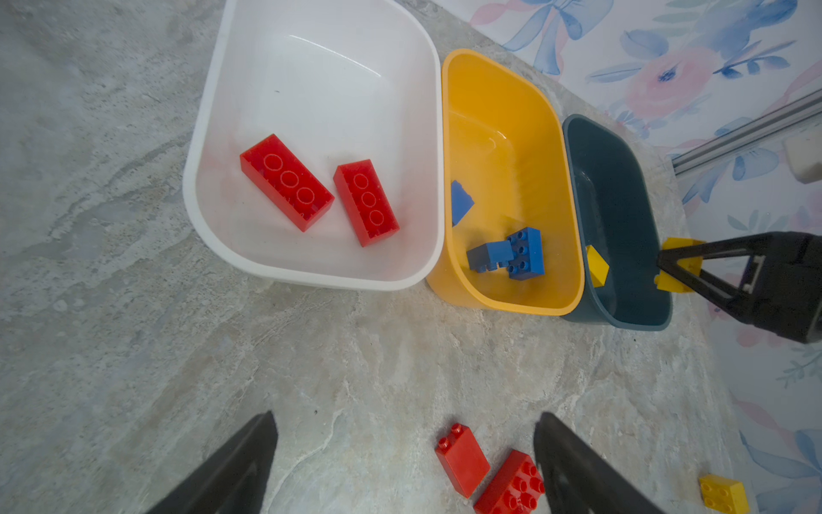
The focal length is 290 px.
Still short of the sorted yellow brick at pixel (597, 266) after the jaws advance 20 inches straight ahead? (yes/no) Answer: no
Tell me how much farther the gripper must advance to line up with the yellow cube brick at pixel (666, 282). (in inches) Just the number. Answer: 7.1
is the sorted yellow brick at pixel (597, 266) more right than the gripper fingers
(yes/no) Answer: yes
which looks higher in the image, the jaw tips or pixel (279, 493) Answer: the jaw tips
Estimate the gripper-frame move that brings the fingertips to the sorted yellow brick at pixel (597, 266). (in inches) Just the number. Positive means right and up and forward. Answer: (9.5, -2.9, 9.9)
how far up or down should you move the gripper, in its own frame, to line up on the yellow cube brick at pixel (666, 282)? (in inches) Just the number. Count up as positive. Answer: -2.1
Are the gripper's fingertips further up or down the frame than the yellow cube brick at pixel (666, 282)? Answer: down
